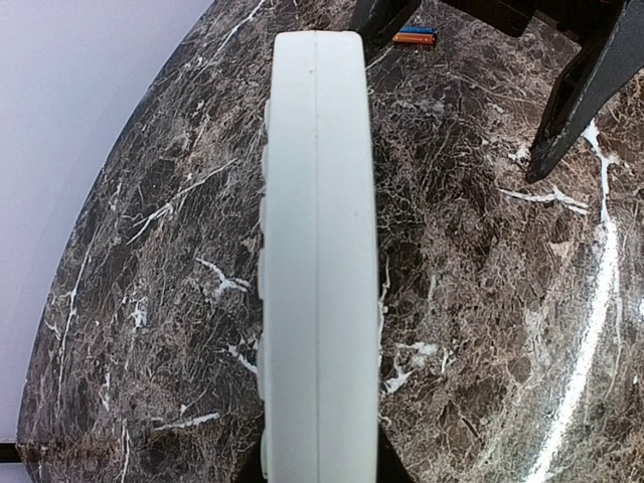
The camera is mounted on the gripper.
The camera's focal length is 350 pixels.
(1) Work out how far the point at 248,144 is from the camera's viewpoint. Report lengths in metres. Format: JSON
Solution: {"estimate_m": 0.335}
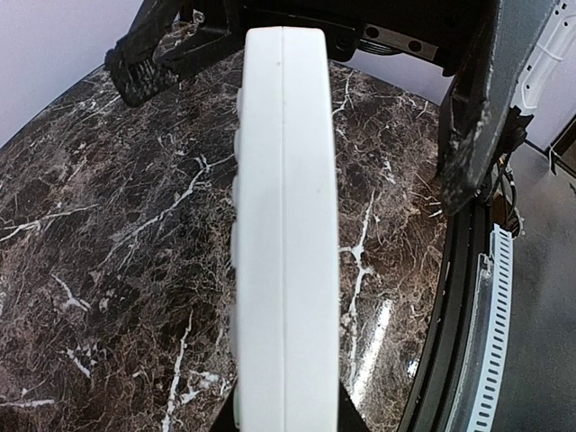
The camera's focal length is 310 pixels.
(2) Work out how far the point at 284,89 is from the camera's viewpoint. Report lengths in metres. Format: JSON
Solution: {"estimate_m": 0.061}
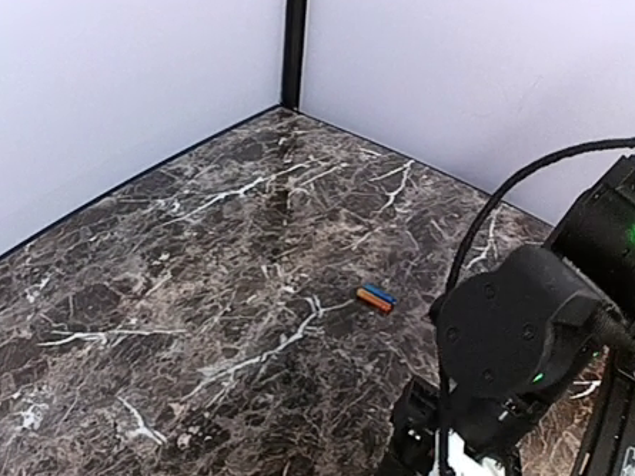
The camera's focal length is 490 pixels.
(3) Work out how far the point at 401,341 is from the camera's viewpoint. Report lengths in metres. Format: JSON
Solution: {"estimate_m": 0.531}
